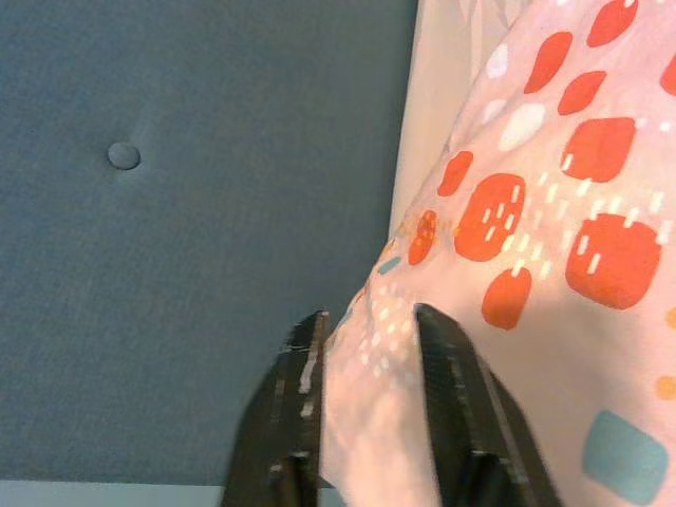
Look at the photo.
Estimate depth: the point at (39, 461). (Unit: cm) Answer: About 26.8 cm.
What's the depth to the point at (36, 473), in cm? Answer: Estimated at 26.7 cm.
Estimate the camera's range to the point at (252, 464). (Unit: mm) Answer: I'd estimate 69 mm.
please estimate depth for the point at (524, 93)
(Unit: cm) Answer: Approximately 18.1 cm.
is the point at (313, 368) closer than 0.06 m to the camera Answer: No
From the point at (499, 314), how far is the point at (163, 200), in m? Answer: Around 0.282 m.
